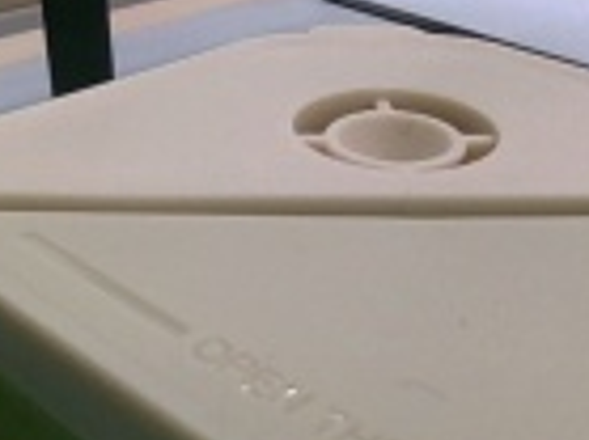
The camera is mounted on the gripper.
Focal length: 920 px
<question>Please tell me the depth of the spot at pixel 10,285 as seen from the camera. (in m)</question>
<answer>Around 0.050m.</answer>
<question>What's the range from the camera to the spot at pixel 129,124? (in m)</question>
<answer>It's about 0.066m away.</answer>
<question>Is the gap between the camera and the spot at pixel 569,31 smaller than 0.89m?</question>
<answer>Yes.</answer>
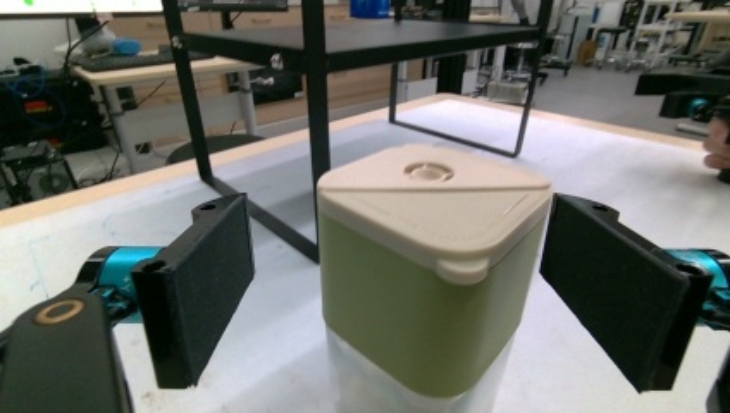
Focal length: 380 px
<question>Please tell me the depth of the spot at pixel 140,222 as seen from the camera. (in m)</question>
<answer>Around 0.335m.</answer>
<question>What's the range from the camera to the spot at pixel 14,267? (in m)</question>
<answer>It's about 0.280m away.</answer>
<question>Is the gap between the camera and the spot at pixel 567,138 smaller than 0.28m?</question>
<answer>No.</answer>
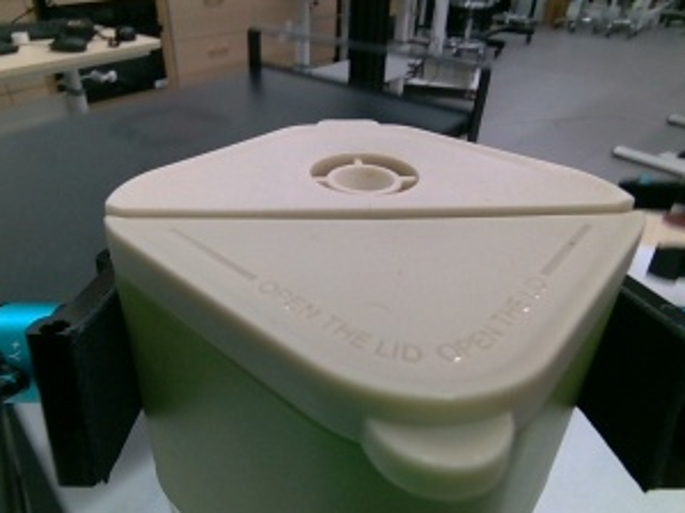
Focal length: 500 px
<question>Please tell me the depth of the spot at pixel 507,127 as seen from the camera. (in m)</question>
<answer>Around 2.764m.</answer>
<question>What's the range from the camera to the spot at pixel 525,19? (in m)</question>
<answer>It's about 5.007m away.</answer>
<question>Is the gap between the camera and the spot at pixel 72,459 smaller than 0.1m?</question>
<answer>Yes.</answer>
